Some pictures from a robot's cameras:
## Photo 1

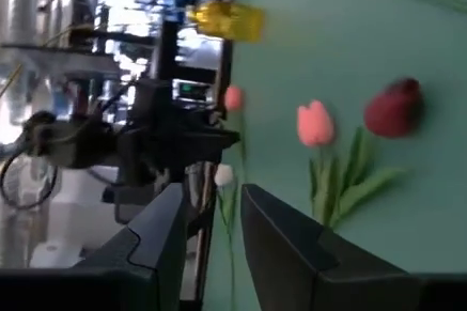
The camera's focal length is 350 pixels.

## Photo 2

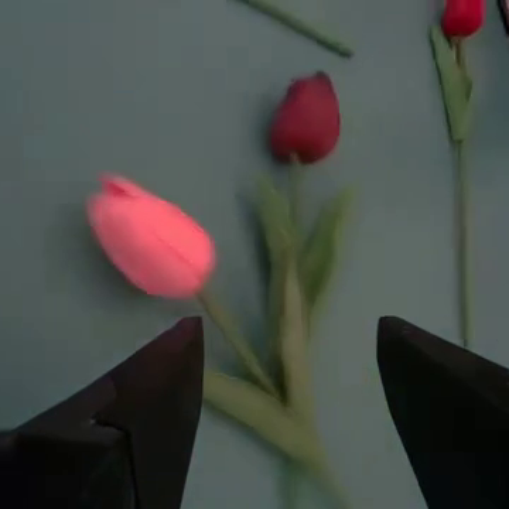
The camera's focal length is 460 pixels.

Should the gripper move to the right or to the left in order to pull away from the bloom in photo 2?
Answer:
Right.
